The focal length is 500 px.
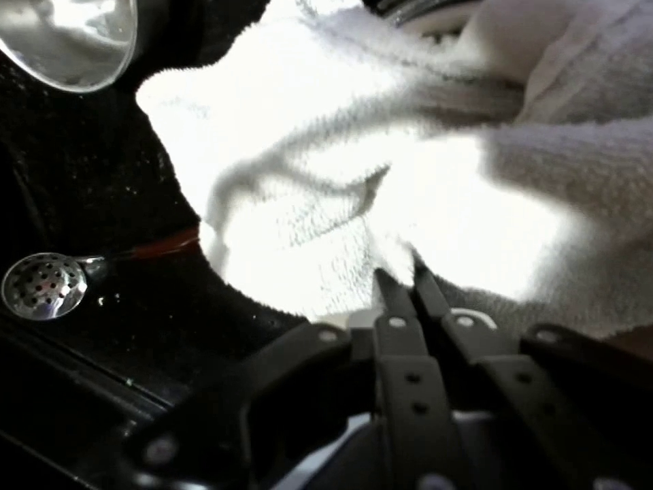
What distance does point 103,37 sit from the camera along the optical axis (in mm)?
276

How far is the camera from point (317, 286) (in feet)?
0.572

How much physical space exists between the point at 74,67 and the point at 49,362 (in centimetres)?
39.0

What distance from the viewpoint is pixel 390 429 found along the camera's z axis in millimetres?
82

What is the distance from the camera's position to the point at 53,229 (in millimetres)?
413

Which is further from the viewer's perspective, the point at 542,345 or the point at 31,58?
the point at 31,58

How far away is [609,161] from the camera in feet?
0.413

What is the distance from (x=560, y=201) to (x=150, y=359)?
43.5cm

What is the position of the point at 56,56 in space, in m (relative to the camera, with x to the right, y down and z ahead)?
(-0.147, -0.103, 0.268)

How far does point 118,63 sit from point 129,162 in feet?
0.283

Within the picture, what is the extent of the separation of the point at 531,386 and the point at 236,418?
0.056 m

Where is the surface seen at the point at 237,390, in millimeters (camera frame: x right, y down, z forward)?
(-18, 29, 99)

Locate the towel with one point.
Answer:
[292,232]

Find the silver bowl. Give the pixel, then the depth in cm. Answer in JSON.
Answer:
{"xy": [64, 41], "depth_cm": 27.5}

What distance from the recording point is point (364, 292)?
0.170m

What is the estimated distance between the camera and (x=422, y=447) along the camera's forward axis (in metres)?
0.077

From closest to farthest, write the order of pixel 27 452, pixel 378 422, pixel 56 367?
pixel 378 422, pixel 27 452, pixel 56 367

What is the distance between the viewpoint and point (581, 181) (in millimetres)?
128

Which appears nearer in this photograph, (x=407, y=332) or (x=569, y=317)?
(x=407, y=332)
